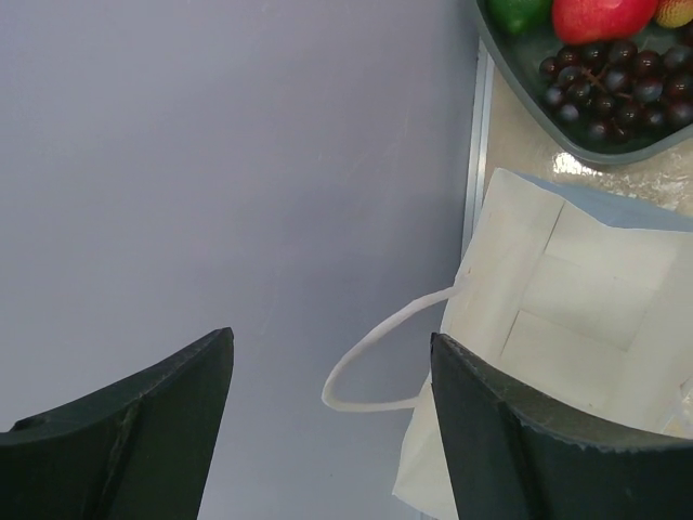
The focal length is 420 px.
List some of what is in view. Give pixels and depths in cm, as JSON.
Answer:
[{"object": "open pale-blue paper bag", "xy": [574, 315], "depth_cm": 44.5}]

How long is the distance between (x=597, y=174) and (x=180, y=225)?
0.398 m

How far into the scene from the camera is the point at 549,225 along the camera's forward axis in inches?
17.68

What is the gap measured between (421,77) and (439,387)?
13.17 inches

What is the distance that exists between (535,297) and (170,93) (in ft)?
1.353

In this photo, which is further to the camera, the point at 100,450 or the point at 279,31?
the point at 279,31

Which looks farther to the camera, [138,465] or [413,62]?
[413,62]

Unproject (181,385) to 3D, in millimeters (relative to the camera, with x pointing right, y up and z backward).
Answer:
(-38, -27, -93)

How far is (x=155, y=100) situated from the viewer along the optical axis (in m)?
0.182

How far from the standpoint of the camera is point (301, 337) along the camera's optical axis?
0.964 ft

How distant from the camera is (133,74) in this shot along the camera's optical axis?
0.565 ft

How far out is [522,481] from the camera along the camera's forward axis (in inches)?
2.46

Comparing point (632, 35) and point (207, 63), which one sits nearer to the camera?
point (207, 63)

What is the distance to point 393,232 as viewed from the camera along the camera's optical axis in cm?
38.0

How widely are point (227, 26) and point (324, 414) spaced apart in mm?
271

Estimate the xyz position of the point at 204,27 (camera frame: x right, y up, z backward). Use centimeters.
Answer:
(-7.0, 11.0, -19.5)

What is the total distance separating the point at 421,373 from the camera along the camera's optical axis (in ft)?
1.622

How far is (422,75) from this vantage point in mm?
381
